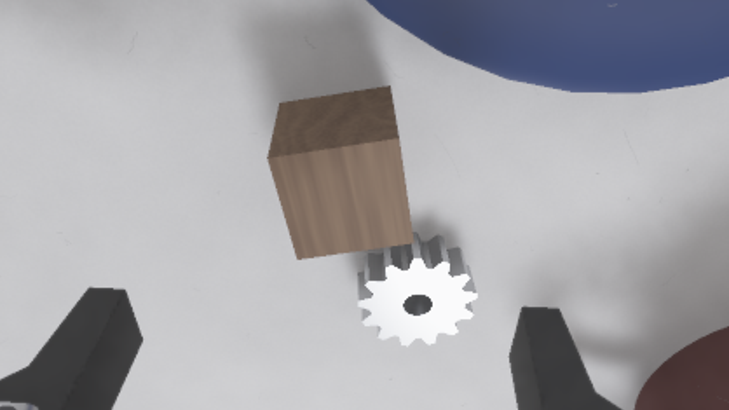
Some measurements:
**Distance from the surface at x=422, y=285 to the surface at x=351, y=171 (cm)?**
approximately 4.9 centimetres

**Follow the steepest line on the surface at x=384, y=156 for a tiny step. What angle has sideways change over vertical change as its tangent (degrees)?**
approximately 90°

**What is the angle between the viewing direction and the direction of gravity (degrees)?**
approximately 34°

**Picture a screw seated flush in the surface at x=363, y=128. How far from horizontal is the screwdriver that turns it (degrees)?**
approximately 0°

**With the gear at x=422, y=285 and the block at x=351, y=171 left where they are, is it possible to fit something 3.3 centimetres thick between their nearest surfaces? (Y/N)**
N

